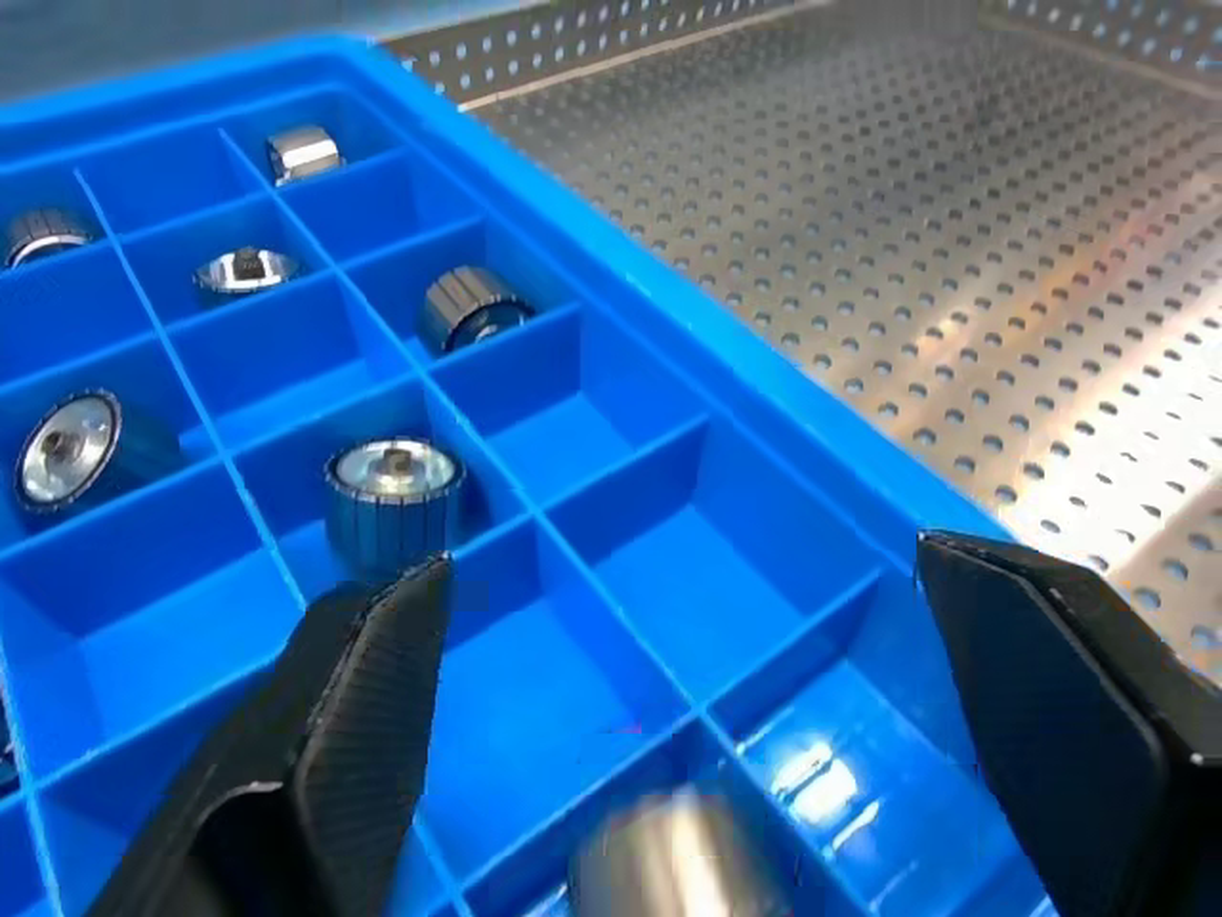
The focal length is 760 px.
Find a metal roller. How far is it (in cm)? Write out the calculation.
Position in the image: (392, 514)
Endpoints: (328, 511), (456, 506)
Size in the image = √((456 − 328)² + (511 − 506)²) = 128 px
True size ≈ 3.0 cm
Distance = focal length × true size ÷ size in the image = 760 × 3.0 ÷ 128 = 17.8 cm
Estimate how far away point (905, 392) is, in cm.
24.5
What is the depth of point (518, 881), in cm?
13.1
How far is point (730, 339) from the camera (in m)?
0.174
